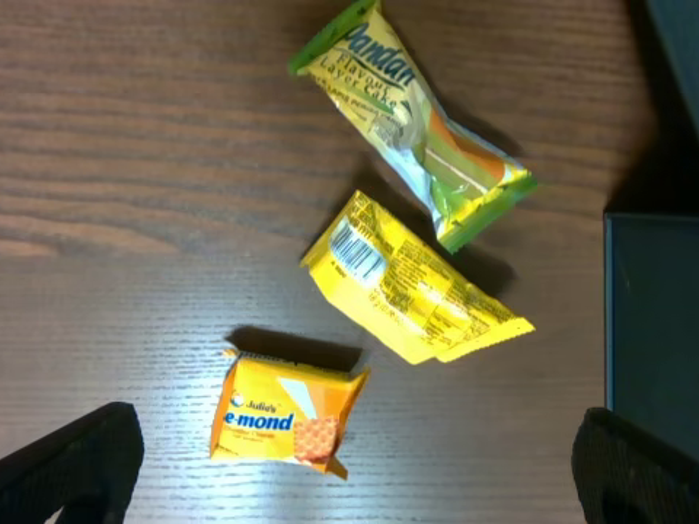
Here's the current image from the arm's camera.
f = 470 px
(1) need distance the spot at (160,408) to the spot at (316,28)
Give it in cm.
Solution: It's about 21.1 cm.
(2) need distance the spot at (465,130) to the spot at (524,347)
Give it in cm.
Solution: It's about 12.7 cm.
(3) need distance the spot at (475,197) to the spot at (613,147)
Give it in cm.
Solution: It's about 9.4 cm.
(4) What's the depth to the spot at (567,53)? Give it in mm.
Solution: 241 mm or so.
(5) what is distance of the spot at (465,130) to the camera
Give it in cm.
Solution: 22.1 cm.
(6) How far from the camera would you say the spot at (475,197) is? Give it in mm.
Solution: It's about 220 mm away.
